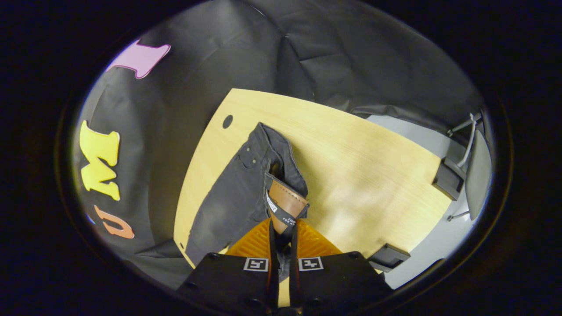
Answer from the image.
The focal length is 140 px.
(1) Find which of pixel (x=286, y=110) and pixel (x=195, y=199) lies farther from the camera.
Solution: pixel (x=195, y=199)
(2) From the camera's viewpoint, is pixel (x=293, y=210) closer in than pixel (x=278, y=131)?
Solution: Yep
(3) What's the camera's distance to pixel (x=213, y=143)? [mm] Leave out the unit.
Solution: 453
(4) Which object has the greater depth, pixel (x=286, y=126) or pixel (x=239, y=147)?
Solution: pixel (x=239, y=147)
